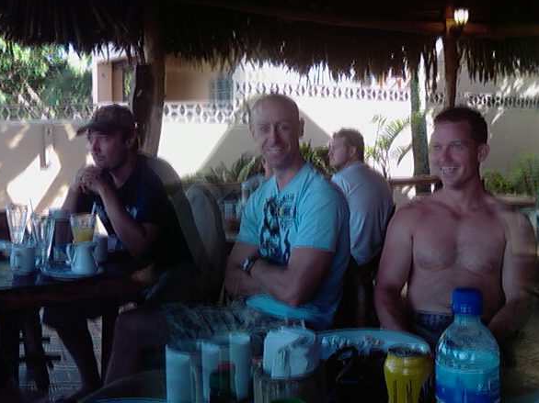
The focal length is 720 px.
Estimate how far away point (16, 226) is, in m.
3.549
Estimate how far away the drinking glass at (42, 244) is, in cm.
348.8
